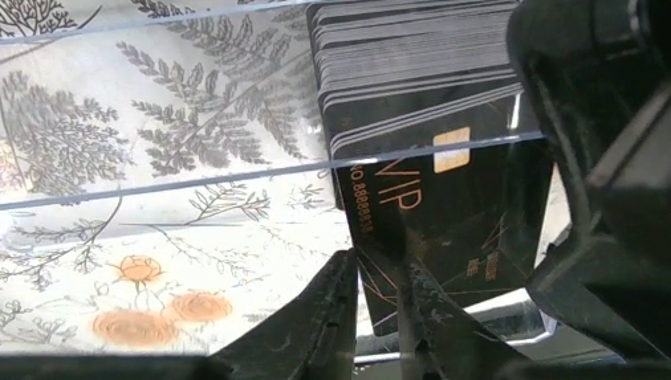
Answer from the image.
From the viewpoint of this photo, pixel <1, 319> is 27.7 cm away.
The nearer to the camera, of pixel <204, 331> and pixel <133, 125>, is pixel <133, 125>.
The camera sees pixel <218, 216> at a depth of 22.2 cm.
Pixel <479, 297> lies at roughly 16.4 cm from the camera.
